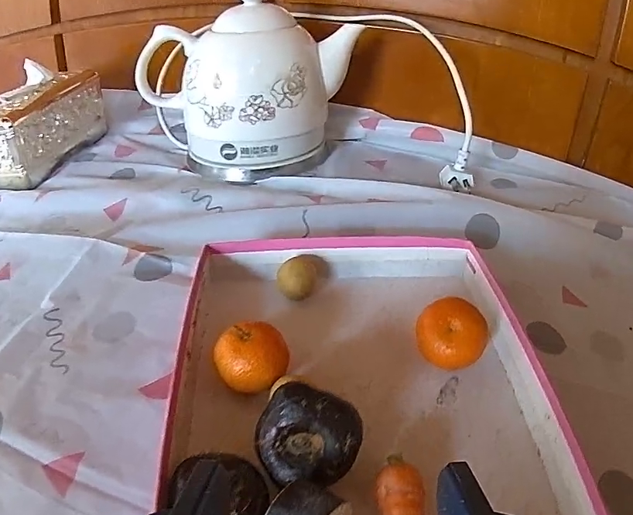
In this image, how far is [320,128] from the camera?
491 millimetres

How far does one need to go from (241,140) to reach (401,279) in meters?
0.219

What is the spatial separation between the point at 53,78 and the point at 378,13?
40.9cm

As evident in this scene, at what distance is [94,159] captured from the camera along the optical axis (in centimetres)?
53.4

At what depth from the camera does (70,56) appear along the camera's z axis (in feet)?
2.168

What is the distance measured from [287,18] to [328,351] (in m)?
0.340

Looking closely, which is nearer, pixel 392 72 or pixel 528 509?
pixel 528 509

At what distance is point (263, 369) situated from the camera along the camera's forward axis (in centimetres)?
23.1

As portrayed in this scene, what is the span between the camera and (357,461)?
21.5 cm

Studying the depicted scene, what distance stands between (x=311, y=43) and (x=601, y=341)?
14.85 inches

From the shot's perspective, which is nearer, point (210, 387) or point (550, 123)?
point (210, 387)

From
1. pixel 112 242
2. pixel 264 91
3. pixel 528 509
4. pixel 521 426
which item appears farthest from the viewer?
pixel 264 91

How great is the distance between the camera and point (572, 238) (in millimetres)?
383

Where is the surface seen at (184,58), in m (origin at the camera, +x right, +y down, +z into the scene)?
(-0.173, -0.271, 0.581)

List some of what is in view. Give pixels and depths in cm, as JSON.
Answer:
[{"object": "tissue box", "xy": [32, 131], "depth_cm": 47.3}, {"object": "pink-rimmed tray", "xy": [559, 417], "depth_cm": 20.4}, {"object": "white electric kettle", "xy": [257, 92], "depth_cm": 42.4}, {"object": "small brownish fruit", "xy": [297, 277], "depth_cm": 30.7}]

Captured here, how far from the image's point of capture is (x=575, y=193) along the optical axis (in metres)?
0.473

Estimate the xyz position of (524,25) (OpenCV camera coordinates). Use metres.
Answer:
(0.222, -0.268, 0.448)

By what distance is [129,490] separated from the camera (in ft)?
0.646
